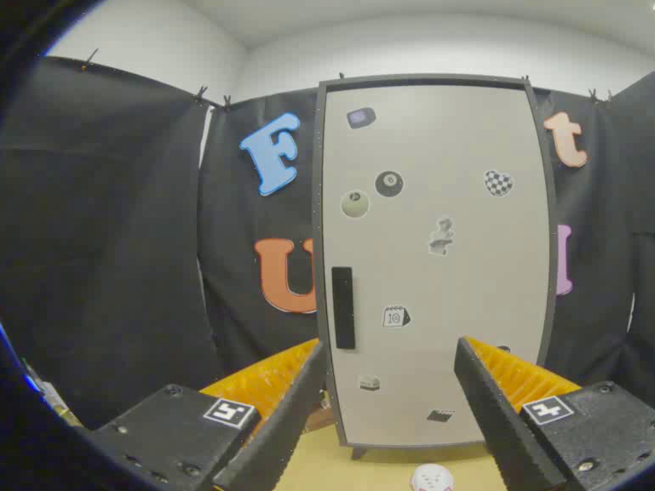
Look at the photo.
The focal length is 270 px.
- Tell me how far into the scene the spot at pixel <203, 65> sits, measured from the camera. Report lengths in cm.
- That's 122.6 centimetres.
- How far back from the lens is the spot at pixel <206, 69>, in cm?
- Roughly 125.0 centimetres from the viewpoint.
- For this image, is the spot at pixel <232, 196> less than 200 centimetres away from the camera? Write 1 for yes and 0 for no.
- 1
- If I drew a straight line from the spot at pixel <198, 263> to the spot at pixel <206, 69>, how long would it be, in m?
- I'd say 1.363 metres.
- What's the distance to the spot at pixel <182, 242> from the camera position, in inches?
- The camera is 42.1 inches from the spot at pixel <182, 242>.
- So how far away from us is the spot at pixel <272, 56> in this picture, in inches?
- About 56.8 inches.
